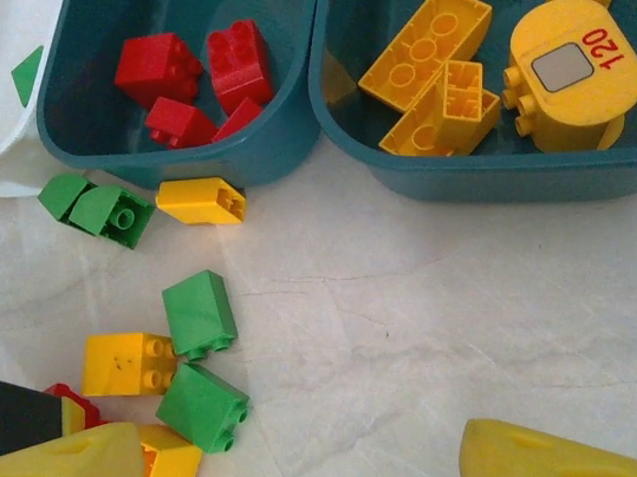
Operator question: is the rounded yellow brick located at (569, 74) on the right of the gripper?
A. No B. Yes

B

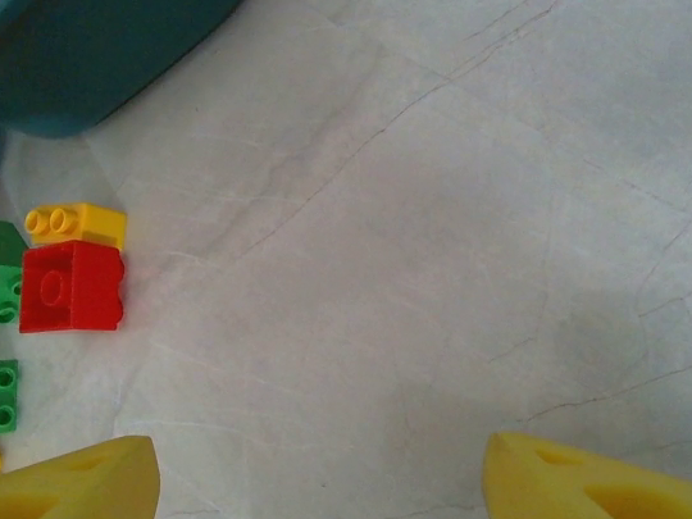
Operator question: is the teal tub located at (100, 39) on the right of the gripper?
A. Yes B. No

B

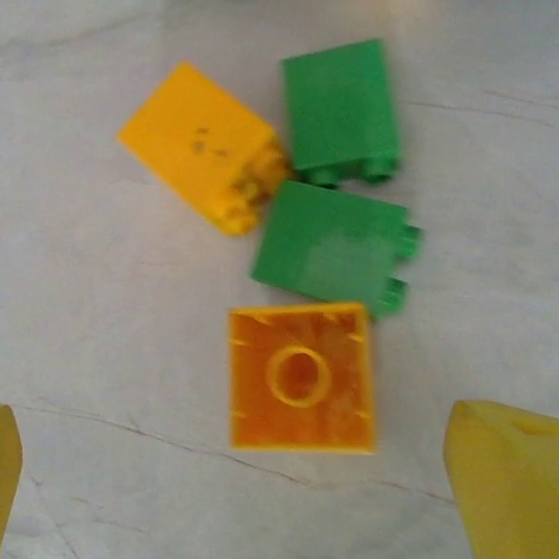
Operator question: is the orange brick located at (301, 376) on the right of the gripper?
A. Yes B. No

A

